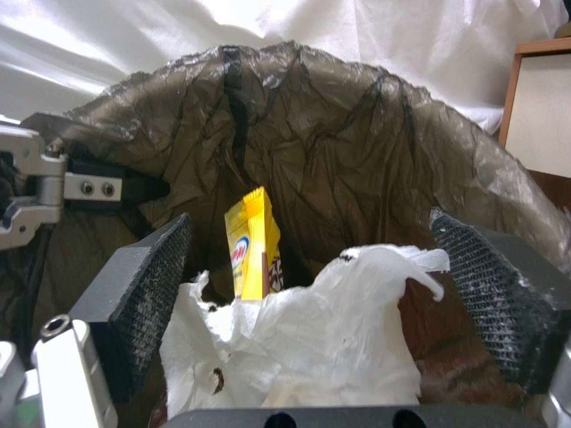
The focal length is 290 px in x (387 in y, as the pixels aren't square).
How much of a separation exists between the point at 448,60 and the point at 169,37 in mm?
487

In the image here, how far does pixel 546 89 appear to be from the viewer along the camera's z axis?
1.692ft

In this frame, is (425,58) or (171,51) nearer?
(171,51)

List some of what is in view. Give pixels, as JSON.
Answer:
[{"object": "yellow snack wrapper", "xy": [253, 249]}, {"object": "crumpled white tissue", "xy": [310, 339]}]

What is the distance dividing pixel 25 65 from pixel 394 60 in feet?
1.652

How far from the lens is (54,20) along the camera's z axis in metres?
0.308

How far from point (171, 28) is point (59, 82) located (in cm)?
13.2

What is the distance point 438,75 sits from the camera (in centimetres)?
54.3

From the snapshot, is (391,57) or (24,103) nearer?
(24,103)

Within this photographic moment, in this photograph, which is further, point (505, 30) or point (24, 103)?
point (505, 30)

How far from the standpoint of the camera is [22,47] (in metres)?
0.300

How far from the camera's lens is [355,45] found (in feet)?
1.490

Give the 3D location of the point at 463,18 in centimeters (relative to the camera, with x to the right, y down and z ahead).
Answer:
(32.5, -27.0, 53.3)

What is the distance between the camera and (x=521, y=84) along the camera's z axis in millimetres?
544

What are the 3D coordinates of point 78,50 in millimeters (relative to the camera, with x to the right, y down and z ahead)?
(-234, -138, 323)

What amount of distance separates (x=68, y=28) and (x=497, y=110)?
0.734 meters

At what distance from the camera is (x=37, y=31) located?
304 mm

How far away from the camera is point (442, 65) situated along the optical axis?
1.777ft
